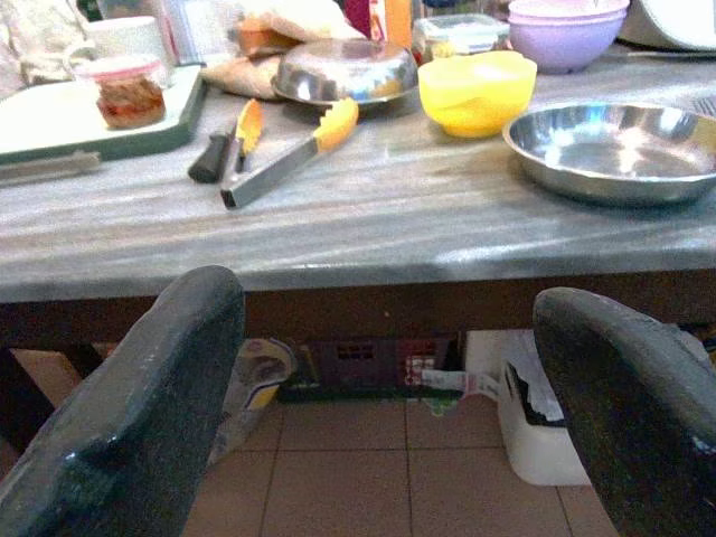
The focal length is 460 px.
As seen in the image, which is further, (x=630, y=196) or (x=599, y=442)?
(x=630, y=196)

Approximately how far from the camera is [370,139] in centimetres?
42.3

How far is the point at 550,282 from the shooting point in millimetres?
263

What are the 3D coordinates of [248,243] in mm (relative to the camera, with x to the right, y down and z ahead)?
(-76, -16, 305)

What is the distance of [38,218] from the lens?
0.367 meters

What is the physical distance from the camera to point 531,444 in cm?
79.0

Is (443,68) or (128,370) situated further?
(443,68)

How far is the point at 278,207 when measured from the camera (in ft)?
1.112

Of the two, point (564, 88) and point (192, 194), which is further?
point (564, 88)

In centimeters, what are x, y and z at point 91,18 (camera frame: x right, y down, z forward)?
(-39.8, -36.5, 66.5)

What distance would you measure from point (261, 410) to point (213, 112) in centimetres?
68.9

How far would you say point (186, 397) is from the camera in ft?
0.226

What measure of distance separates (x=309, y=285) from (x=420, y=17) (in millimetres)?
502

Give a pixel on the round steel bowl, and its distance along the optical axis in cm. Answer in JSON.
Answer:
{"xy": [613, 148], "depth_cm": 33.4}

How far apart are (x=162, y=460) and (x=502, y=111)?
1.238 ft

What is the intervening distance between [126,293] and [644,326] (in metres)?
0.284

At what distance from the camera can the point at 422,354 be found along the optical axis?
97.3 cm

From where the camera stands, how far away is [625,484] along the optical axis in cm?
7.0
